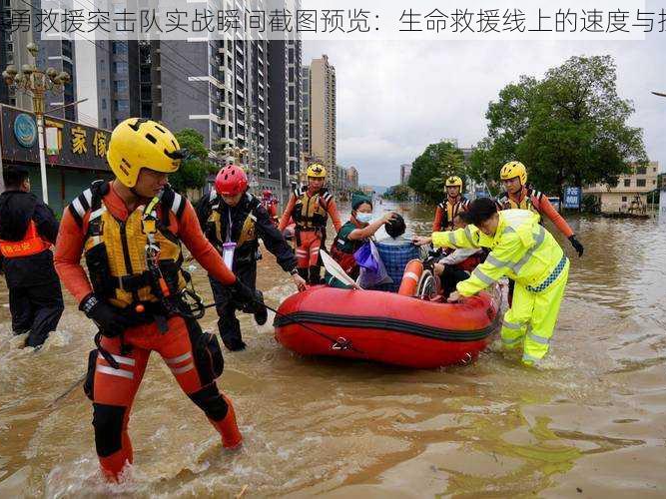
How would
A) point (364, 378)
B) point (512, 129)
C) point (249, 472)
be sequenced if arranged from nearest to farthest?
point (249, 472) < point (364, 378) < point (512, 129)

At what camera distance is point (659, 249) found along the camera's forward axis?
1427 centimetres

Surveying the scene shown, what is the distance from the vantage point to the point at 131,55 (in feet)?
181

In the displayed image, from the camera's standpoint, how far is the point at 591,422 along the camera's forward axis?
10.8ft

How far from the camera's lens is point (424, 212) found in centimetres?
5139

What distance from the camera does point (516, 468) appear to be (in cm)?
274

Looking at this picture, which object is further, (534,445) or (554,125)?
(554,125)

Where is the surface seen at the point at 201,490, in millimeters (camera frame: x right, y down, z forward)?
(-654, 1197, 2605)

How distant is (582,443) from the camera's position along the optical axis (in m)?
3.02

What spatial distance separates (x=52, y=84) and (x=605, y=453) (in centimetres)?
1757

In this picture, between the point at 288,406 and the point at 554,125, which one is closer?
the point at 288,406

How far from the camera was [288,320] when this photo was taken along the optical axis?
4321 millimetres

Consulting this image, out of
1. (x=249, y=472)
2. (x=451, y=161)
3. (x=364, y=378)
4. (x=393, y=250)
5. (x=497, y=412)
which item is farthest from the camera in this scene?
(x=451, y=161)

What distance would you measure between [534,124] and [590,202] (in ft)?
35.3

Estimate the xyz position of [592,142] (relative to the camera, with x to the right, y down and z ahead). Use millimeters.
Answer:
(17749, -7333, 35335)

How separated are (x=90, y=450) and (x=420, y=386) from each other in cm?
228

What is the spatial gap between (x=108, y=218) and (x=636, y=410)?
11.5 ft

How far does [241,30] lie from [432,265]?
65.3 meters

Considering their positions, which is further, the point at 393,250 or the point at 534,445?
the point at 393,250

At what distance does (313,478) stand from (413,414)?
102 centimetres

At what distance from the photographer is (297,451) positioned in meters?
2.99

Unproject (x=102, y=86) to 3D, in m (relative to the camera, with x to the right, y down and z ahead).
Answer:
(-23.58, -16.69, 53.90)

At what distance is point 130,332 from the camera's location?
8.27 ft
